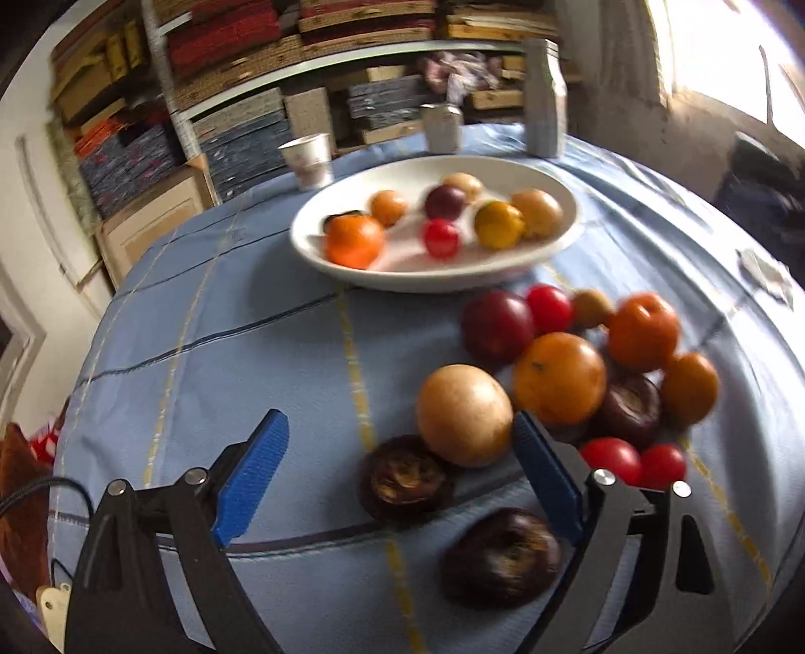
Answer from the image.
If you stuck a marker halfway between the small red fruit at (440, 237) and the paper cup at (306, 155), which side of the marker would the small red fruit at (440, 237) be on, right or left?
right
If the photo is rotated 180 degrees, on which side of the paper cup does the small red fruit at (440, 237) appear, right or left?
left
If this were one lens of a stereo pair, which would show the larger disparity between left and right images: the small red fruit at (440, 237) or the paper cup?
the small red fruit
